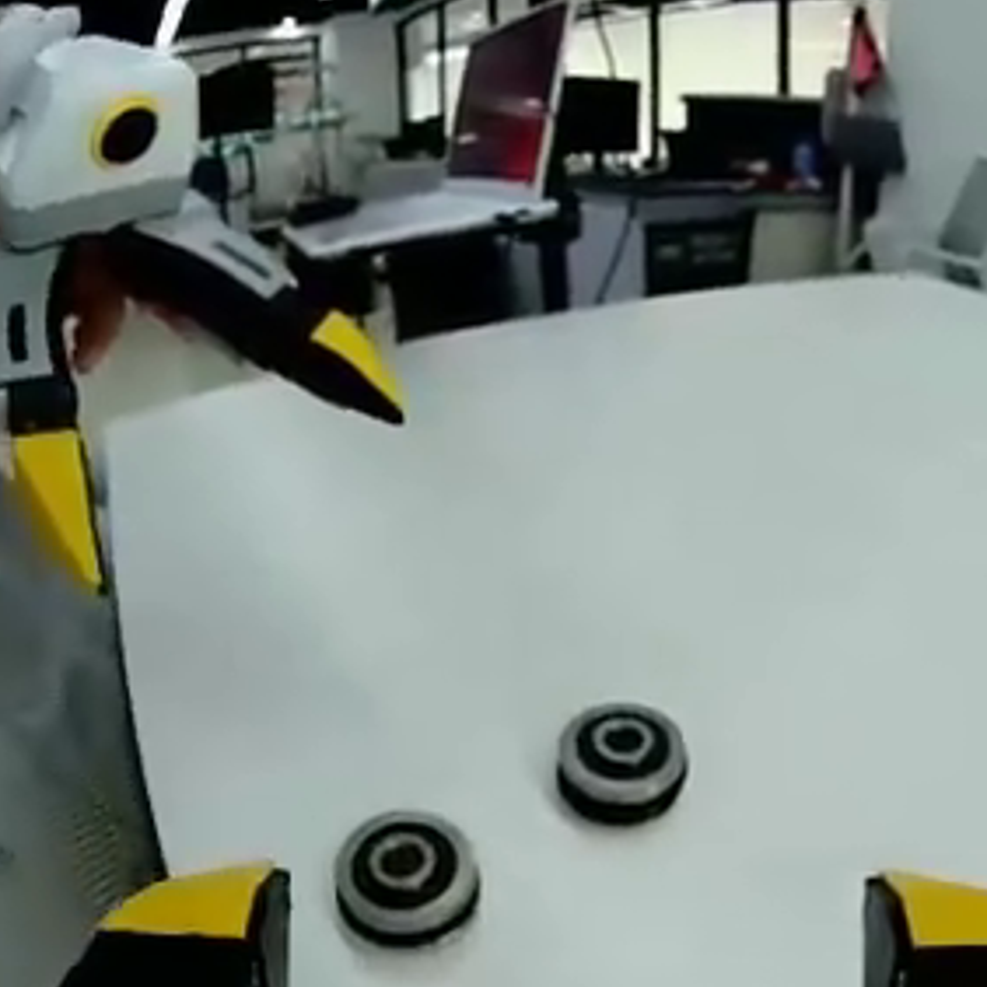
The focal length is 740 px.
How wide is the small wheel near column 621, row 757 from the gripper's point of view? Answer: It's about 4.2 cm across.
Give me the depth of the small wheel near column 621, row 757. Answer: Looks like 22.8 cm.
